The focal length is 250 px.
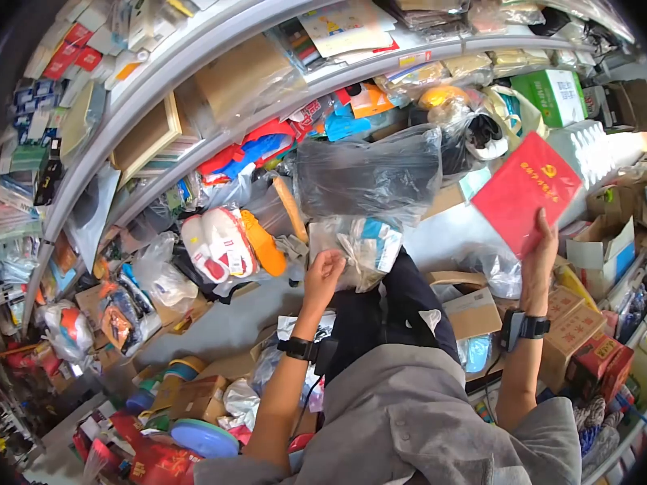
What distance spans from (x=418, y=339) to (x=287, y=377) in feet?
0.873

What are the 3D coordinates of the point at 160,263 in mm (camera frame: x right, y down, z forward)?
(-567, 69, 731)

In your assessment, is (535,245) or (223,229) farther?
(223,229)

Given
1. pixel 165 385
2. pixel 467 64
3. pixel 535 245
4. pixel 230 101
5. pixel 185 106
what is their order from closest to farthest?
pixel 535 245, pixel 230 101, pixel 185 106, pixel 467 64, pixel 165 385

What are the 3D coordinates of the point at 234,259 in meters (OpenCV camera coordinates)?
(-0.282, 0.052, 0.756)

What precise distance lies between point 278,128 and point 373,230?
1.422 ft

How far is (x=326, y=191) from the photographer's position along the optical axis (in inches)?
31.68

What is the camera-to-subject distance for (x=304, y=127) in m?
0.691

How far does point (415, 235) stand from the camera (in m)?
1.255

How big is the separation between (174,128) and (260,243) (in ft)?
1.665

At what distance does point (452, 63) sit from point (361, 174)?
0.511 meters

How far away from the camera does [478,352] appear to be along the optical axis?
28.42 inches

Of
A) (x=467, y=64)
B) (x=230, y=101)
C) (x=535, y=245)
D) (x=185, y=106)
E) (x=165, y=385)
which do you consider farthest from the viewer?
(x=165, y=385)

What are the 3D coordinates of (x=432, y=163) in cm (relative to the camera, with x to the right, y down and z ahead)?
(30.3, -22.2, 62.3)

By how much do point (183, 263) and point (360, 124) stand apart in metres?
0.787

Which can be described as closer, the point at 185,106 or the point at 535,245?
the point at 535,245

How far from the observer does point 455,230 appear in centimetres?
119.5

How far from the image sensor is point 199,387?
1.061 m

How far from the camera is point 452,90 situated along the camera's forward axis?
636mm

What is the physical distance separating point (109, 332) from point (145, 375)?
1163mm

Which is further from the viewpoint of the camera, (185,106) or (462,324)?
(462,324)

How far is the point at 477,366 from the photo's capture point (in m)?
0.719

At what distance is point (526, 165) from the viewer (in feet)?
1.035
